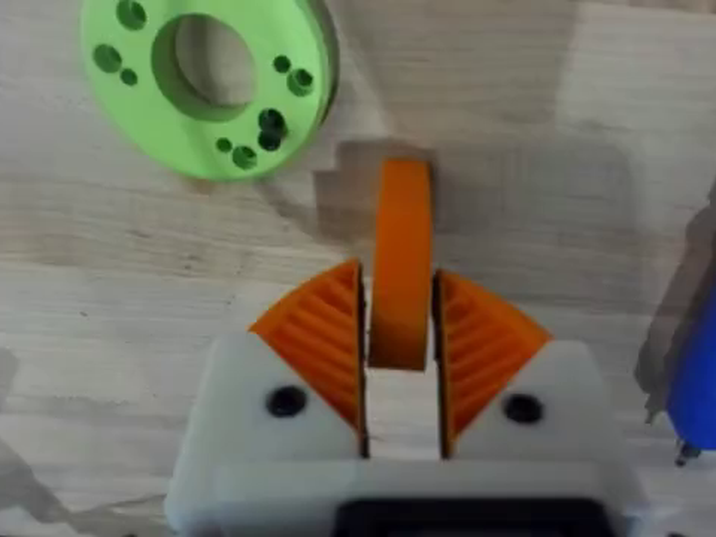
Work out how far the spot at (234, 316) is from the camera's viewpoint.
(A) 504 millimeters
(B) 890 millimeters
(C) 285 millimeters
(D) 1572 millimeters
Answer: (C) 285 millimeters
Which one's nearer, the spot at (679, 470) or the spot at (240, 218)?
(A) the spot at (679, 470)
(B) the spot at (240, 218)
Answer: (B) the spot at (240, 218)
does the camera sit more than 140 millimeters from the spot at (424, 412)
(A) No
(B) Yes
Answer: (B) Yes
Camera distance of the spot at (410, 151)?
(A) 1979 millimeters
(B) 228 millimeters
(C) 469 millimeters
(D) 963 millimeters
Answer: (B) 228 millimeters
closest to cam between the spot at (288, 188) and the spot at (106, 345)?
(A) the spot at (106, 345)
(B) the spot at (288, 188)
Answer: (B) the spot at (288, 188)
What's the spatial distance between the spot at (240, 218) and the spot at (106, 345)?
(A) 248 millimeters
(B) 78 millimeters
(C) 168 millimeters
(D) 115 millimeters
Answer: (D) 115 millimeters
